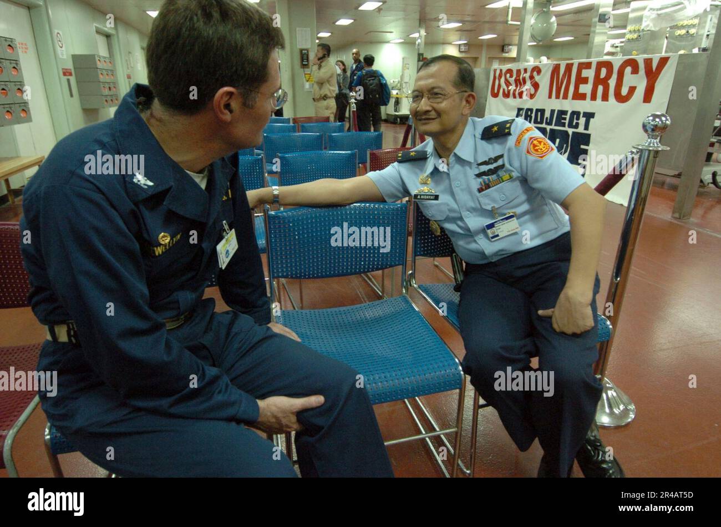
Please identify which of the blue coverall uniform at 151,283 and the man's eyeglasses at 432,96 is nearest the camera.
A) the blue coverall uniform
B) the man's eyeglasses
A)
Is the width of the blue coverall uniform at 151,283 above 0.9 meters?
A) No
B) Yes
A)
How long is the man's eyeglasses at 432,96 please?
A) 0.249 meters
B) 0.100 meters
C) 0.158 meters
C)
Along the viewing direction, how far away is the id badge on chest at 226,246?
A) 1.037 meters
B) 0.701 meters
A)
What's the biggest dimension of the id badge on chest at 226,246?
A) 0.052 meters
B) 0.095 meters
B)
